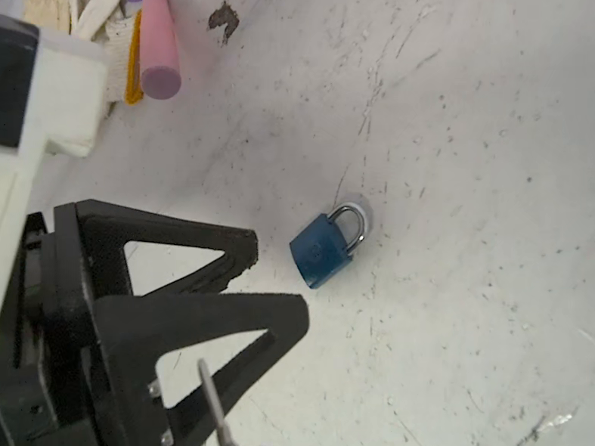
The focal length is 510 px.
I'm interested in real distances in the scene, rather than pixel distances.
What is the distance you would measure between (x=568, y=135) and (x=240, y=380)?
13.9cm

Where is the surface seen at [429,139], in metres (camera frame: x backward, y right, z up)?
(-0.219, 0.054, 0.033)

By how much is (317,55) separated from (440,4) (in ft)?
0.218

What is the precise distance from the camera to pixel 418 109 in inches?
8.76

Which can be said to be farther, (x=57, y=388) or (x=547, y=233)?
(x=547, y=233)

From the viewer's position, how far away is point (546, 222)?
189 mm

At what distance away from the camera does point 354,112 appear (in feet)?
0.801

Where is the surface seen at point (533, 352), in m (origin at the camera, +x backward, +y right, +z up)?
(-0.189, 0.080, -0.041)

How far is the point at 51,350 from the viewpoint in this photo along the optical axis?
15.3 cm

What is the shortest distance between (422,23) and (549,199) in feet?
0.288

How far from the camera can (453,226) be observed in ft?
0.690

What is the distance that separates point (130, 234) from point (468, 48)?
0.508 feet

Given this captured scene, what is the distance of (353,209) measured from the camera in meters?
0.242

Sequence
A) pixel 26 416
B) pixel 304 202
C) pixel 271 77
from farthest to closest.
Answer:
pixel 271 77 > pixel 304 202 > pixel 26 416

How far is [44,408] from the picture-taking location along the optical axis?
0.440ft

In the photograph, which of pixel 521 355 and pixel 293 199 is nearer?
pixel 521 355

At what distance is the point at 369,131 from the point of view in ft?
0.783
